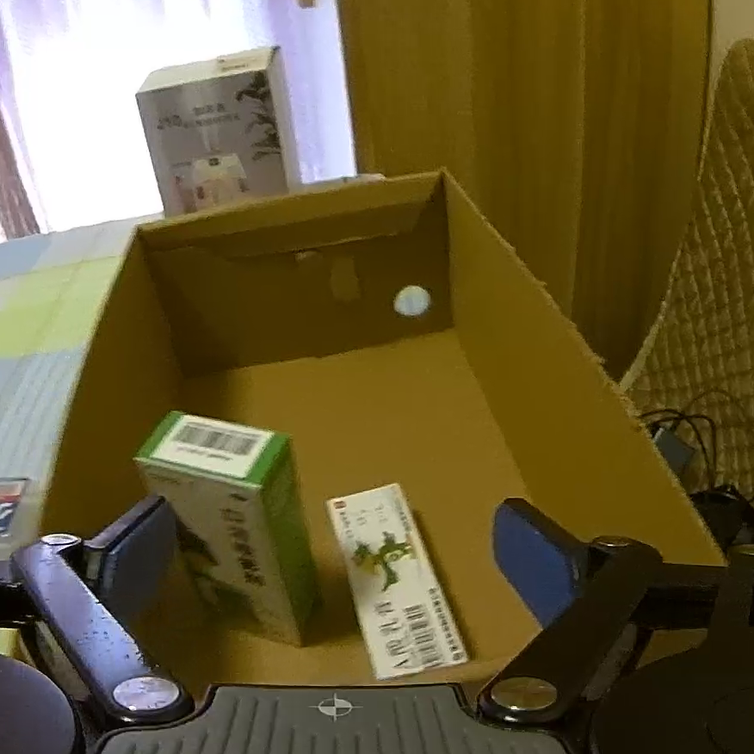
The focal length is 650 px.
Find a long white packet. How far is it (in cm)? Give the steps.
Location: (396, 584)
Edges: (353, 594), (435, 571)
Span in the image = sqrt((435 - 353)**2 + (594 - 571)**2) = 85 px
Actual span ~ 3.9 cm
Depth = focal length * actual span / span in the image = 650 * 3.9 / 85 = 29.8 cm
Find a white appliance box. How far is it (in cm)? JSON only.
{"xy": [214, 127], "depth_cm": 57.4}
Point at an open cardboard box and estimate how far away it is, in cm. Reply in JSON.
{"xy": [517, 309], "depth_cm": 31.7}
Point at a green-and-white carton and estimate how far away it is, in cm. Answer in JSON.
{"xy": [242, 533], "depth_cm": 24.7}
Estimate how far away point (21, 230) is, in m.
1.536
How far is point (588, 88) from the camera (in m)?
0.721
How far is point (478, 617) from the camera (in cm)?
29.2
